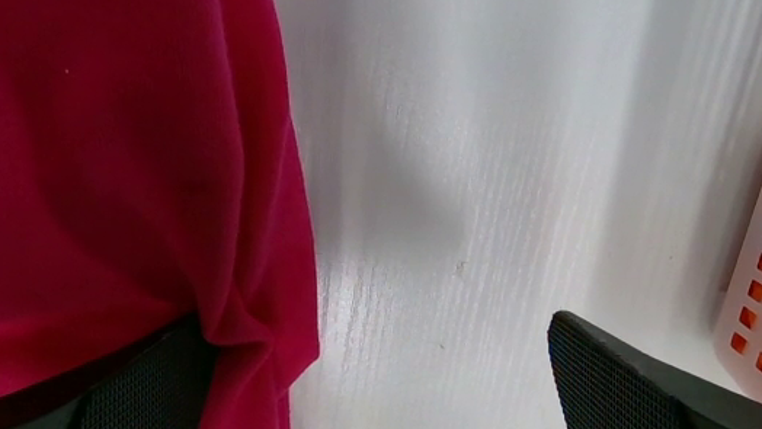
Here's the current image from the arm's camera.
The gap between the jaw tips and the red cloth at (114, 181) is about seventy-one millimetres.
